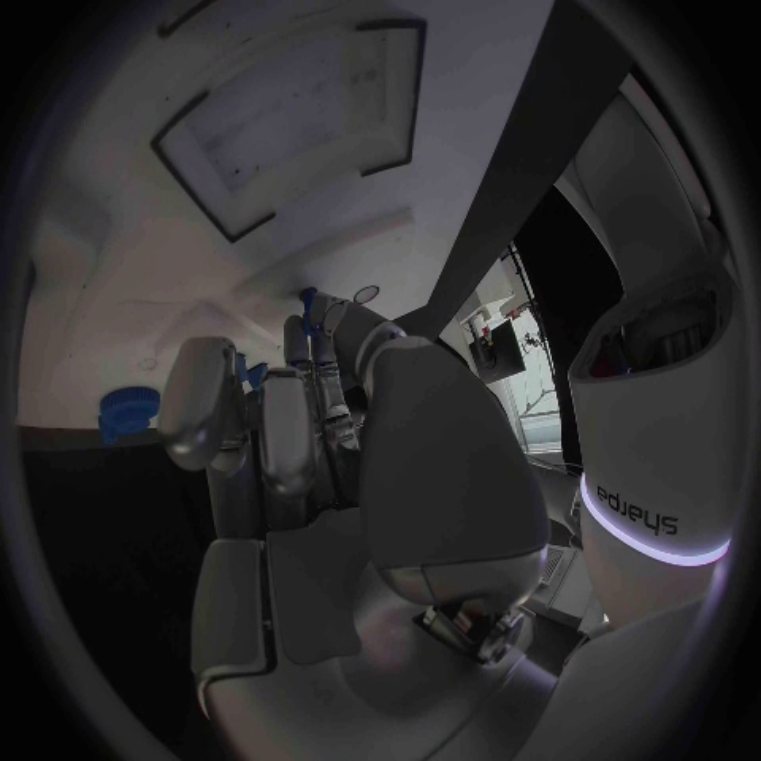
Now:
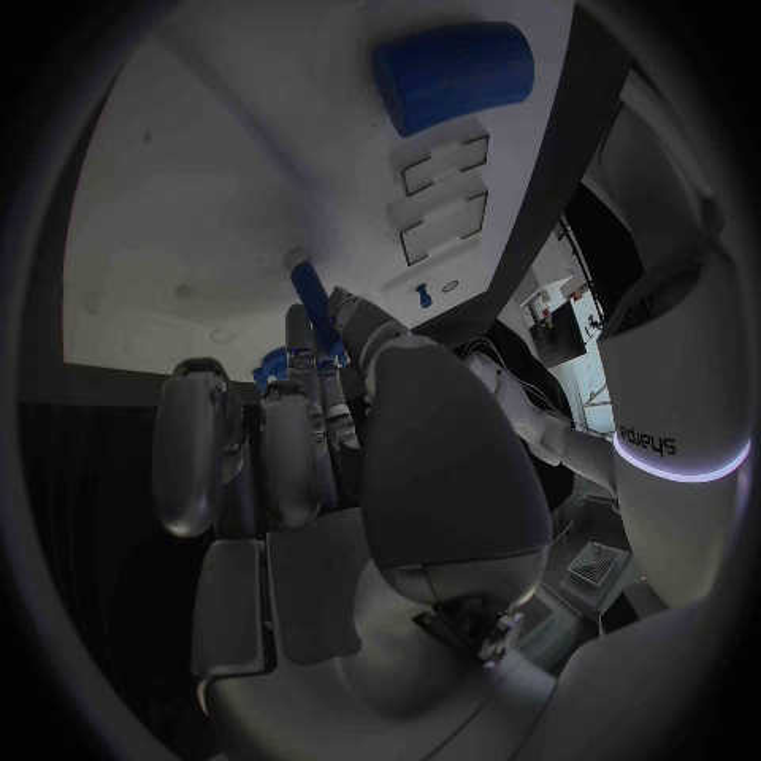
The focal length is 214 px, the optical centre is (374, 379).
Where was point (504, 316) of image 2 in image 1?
[446, 333]
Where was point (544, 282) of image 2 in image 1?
[485, 301]
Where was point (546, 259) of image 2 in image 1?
[490, 278]
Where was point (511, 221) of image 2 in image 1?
[472, 193]
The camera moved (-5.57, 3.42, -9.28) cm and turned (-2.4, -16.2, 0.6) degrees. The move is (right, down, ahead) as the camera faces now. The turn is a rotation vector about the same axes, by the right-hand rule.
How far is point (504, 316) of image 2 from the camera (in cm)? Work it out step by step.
Same point in image 1: (446, 333)
Lens distortion: too large to triangulate
Estimated depth ≈ 138.8 cm
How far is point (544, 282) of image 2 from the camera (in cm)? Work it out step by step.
Same point in image 1: (485, 301)
Lens distortion: too large to triangulate
Estimated depth ≈ 118.7 cm
